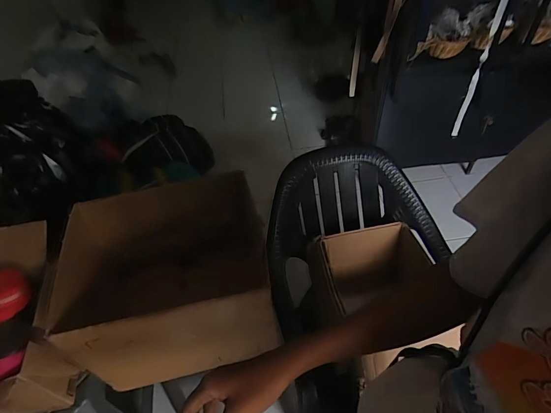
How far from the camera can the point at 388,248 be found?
1.173 meters

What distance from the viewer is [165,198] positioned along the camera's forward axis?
0.957 metres

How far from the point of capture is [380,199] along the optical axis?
1.175 m

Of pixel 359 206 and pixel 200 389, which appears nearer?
pixel 200 389

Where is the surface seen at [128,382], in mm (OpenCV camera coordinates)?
(-356, 426, 889)

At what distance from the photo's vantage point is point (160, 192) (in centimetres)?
94.5

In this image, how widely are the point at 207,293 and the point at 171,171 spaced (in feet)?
2.389

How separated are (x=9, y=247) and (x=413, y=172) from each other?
1.710 m

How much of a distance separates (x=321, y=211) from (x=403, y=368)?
2.300 feet

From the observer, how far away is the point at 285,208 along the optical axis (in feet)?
3.767

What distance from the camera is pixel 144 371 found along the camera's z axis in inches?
34.48

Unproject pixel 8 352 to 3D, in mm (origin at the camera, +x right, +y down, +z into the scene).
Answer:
(-540, 296, 742)

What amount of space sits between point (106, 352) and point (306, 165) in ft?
2.389

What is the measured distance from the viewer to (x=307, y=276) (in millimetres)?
1221

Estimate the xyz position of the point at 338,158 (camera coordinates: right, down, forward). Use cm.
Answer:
(19.7, -15.1, 115.4)

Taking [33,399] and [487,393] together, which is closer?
[487,393]

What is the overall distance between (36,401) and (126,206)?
477 millimetres

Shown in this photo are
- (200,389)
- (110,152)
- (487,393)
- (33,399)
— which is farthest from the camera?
(110,152)

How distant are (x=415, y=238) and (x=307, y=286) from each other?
386mm

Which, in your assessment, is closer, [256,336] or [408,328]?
[408,328]

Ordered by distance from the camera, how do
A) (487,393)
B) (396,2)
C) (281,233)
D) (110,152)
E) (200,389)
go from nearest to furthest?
1. (487,393)
2. (200,389)
3. (281,233)
4. (396,2)
5. (110,152)

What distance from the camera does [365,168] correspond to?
1.160 m

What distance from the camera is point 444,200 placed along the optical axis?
2.016 meters
